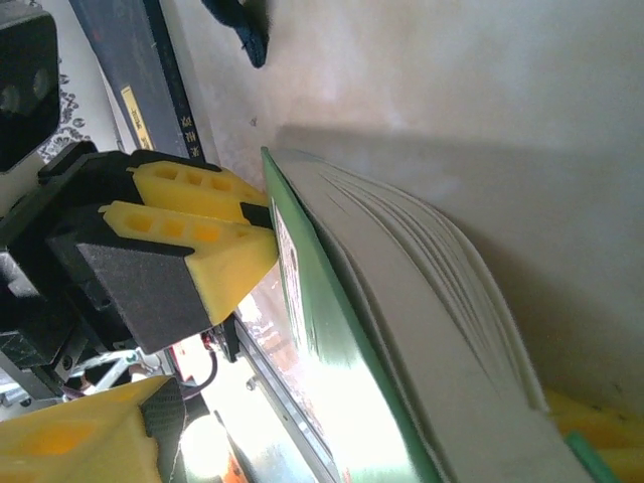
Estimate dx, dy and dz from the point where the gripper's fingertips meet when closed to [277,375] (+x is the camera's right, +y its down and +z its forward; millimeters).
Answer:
(-33, 57, 187)

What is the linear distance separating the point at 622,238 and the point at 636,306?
1.2 cm

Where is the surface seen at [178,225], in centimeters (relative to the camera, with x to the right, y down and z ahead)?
(-5.3, -0.7, 14.5)

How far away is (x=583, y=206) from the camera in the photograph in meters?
0.067

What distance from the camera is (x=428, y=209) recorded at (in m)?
0.096

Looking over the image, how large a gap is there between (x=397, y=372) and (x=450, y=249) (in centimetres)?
3.2

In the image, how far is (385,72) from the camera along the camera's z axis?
0.307 ft

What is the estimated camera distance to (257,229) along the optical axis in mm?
153

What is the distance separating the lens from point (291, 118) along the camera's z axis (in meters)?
0.138

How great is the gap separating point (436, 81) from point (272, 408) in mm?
309

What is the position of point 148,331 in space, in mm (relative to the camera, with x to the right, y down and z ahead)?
(-67, 33, 151)

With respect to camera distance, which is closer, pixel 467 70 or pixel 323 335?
pixel 467 70

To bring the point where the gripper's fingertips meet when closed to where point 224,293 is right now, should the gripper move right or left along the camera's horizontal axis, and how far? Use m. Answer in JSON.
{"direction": "left", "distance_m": 0.037}

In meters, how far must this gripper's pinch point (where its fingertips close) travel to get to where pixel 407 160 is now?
0.060

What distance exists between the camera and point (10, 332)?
4.94 inches

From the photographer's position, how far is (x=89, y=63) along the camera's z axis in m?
0.528

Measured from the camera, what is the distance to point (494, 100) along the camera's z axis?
0.241ft

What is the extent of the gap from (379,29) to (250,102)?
0.083 meters

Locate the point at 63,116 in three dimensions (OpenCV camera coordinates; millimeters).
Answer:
(-359, -180, 544)

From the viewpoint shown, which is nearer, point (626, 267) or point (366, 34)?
point (626, 267)

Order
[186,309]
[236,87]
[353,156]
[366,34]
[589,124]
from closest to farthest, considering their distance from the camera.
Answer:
1. [589,124]
2. [366,34]
3. [353,156]
4. [186,309]
5. [236,87]

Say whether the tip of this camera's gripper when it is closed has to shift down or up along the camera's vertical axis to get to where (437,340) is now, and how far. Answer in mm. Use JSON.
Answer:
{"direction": "up", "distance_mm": 18}

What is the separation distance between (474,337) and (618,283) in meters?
0.025

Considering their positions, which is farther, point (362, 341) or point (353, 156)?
point (353, 156)

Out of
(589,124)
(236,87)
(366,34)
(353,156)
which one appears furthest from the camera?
(236,87)

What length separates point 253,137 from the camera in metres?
0.171
